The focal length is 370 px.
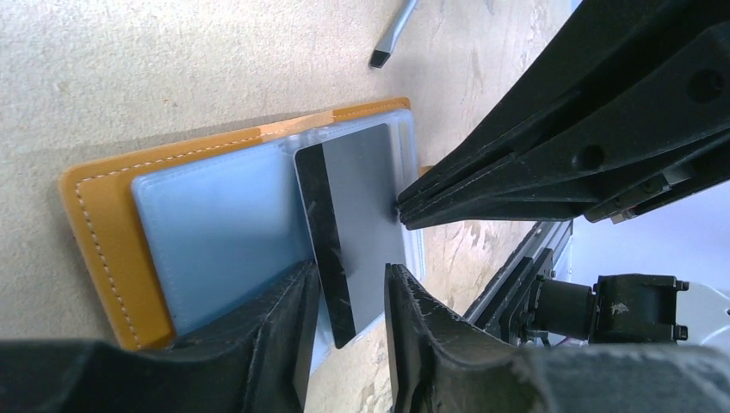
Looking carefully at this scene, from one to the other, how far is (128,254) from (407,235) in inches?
4.87

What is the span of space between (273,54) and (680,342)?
0.418 m

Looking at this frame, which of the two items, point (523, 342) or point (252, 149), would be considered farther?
point (523, 342)

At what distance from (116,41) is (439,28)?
0.187m

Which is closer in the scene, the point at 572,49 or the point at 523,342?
the point at 572,49

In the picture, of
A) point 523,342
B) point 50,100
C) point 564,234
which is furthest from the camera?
point 564,234

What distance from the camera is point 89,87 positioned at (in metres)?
0.090

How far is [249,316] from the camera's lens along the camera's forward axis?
0.088 meters

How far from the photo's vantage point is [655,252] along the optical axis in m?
0.614

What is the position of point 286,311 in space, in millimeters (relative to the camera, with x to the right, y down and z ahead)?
(-22, 26, 94)

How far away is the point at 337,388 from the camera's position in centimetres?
18.0

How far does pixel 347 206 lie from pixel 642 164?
0.343 ft

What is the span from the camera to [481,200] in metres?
0.153

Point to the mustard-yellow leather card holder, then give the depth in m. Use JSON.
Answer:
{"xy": [95, 224], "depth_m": 0.087}

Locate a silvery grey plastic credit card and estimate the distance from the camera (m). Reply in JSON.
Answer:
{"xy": [362, 215], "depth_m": 0.158}

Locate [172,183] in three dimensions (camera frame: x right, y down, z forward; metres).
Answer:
(-0.053, -0.007, 0.098)

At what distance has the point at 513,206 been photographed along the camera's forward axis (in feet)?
0.534

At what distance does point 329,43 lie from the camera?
15.5cm

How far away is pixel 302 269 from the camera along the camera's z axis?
127mm
